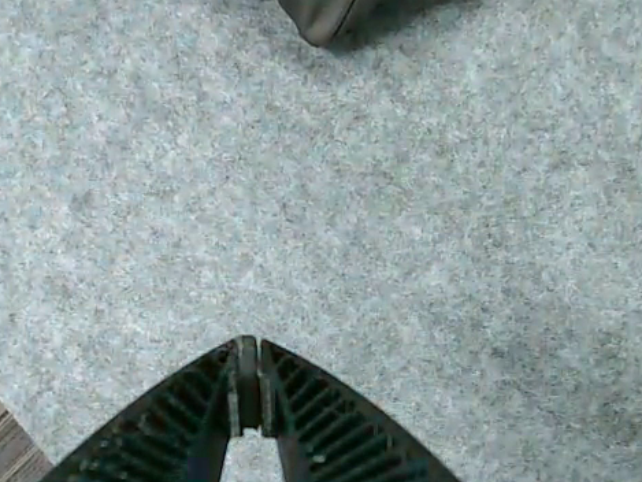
Find the distance between the spot at <457, 181> and the camera. [cm] It's 21.6 centimeters away.
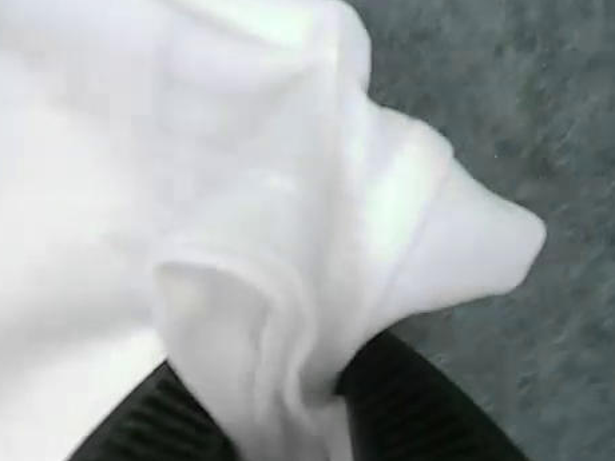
Find the distance between the spot at <469, 56> and the camera. [cm] It's 14.1 centimeters away.
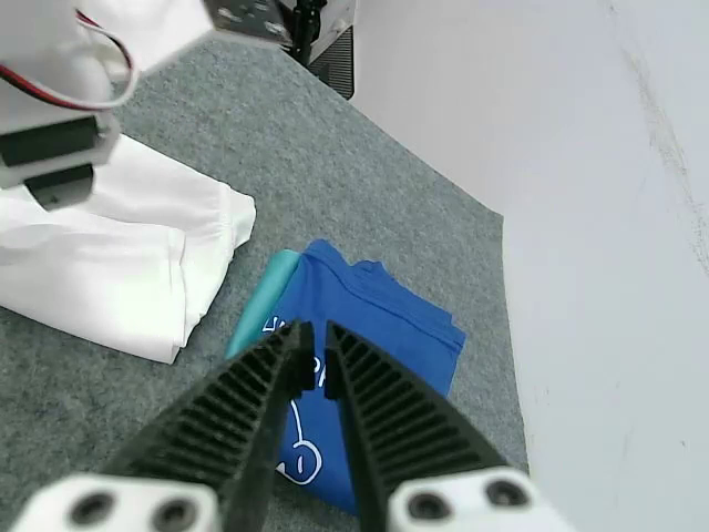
Find the distance between the spot at <125, 237> and the camera. [cm] It's 33.1 centimeters away.
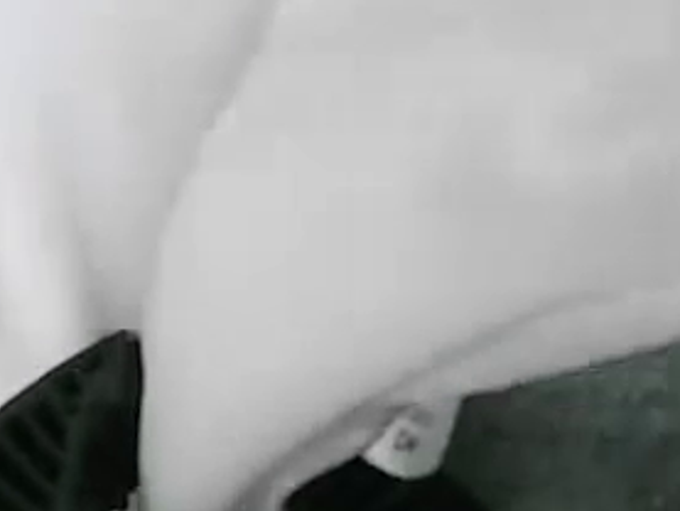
Find the distance between the spot at <526, 428> and the camera. [cm] It's 12.5 centimeters away.
